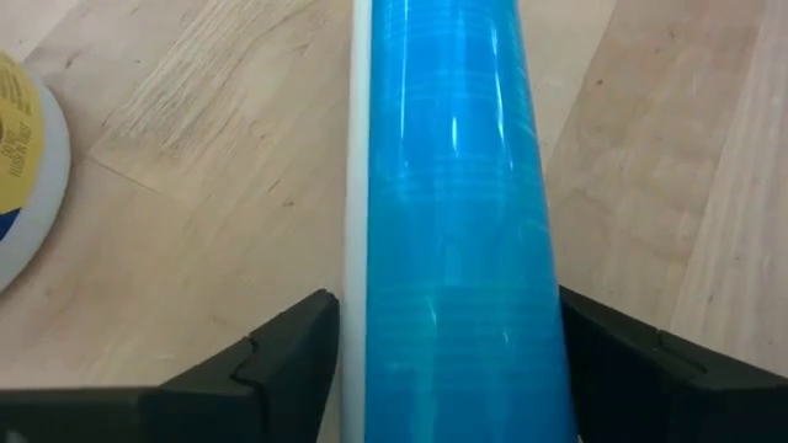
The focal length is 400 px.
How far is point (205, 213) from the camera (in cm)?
12.4
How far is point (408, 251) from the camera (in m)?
0.08
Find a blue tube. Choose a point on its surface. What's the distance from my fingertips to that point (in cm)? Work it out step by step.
Where the fingertips would meet: pixel (434, 295), depth ≈ 11.0 cm
Blue tube: pixel (462, 223), depth ≈ 8.0 cm
Ahead = object depth - fingertip depth = 8.0 - 11.0 = -3.0 cm
Right of the fingertips ≈ 0.3 cm
Down from the fingertips ≈ -2.0 cm
Distance = √(ahead² + right² + down²) = √((-3.0)² + 0.3² + (-2.0)²) = 3.6 cm
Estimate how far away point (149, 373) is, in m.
0.11
